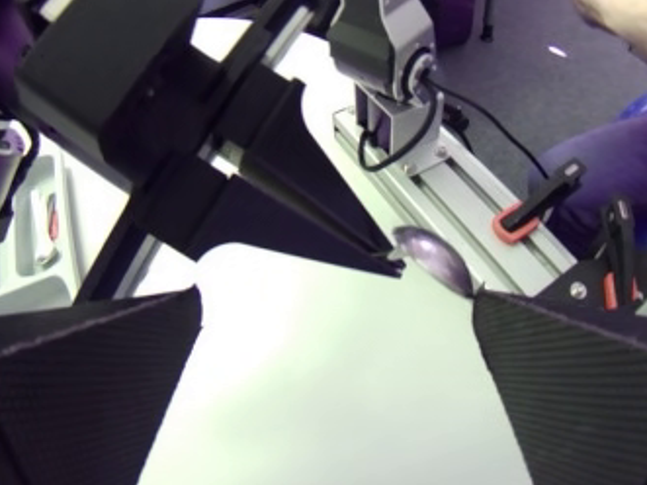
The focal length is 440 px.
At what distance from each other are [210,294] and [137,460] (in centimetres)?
32.2

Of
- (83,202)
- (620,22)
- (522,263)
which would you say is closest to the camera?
(522,263)

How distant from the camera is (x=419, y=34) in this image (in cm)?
30.8

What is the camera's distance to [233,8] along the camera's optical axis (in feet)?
6.652

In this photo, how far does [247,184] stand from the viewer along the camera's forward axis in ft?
0.447

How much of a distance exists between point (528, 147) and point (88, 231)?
1456 millimetres

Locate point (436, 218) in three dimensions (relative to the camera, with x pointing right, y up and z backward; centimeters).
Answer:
(9.7, 2.0, -37.0)

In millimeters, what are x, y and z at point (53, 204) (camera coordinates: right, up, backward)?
(-326, 36, -465)

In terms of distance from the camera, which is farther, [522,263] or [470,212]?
[470,212]

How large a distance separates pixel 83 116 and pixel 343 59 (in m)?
0.284

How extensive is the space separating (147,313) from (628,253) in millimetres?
343

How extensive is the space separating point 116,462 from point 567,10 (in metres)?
2.732

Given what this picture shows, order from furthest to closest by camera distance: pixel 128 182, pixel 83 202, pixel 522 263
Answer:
pixel 83 202, pixel 522 263, pixel 128 182

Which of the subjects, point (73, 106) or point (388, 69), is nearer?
point (73, 106)

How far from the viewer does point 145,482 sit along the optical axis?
0.983 feet

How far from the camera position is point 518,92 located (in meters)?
1.615

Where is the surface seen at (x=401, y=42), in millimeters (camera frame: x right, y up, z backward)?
(58, 147, -300)

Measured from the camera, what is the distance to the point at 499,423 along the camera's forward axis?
0.305 meters

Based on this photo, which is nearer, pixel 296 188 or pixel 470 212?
pixel 296 188

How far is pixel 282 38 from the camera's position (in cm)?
15.9

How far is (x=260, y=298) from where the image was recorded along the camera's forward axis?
38.6 centimetres

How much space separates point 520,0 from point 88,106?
2.626m

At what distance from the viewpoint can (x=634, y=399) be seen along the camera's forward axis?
0.145ft
